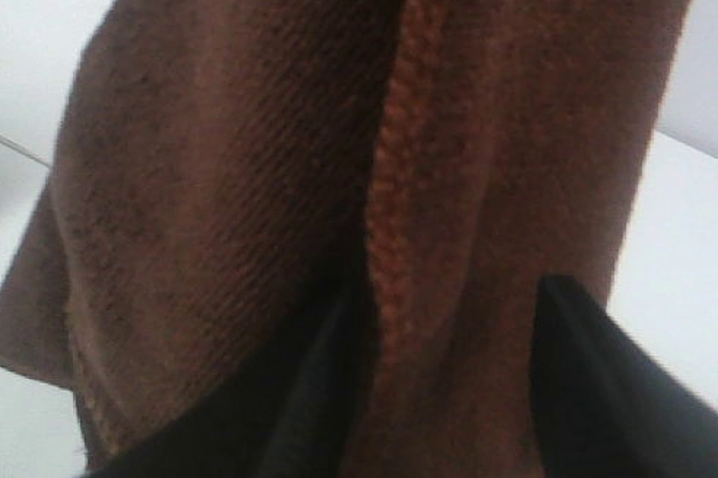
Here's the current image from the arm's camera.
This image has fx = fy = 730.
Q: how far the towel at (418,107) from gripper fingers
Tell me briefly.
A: From the fingertips, the distance to the towel at (418,107) comes to 0.045 m.
